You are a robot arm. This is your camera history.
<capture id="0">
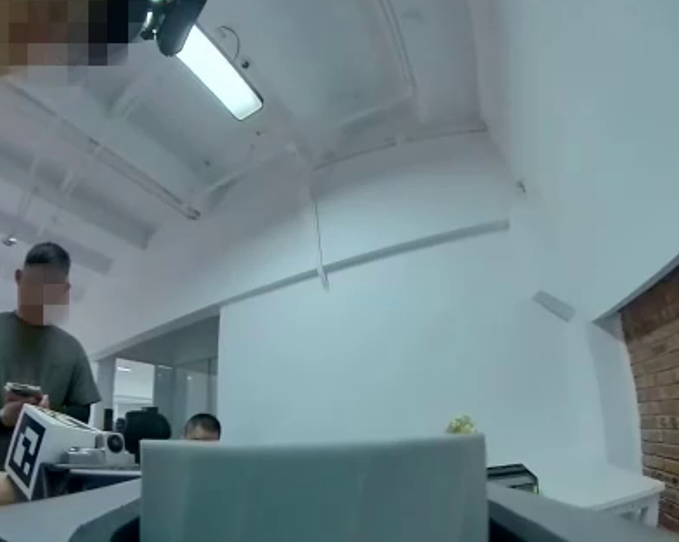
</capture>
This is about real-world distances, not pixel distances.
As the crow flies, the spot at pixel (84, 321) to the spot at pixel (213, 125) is 454 cm.
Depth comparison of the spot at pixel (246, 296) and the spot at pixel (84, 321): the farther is the spot at pixel (84, 321).
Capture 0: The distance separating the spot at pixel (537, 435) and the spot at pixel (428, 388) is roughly 62 cm.
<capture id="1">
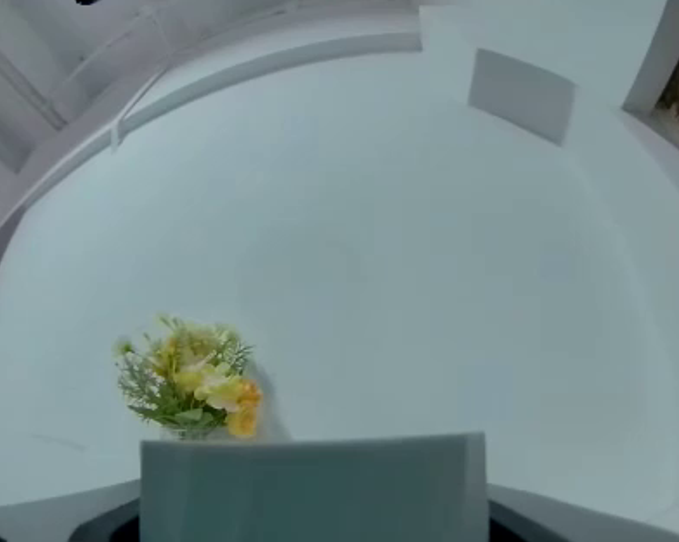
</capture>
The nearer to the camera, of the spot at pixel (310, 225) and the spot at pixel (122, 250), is the spot at pixel (310, 225).
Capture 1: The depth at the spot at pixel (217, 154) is 62 cm.
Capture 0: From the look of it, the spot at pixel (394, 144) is 210 cm from the camera.
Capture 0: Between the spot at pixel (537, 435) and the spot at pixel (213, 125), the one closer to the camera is the spot at pixel (537, 435).
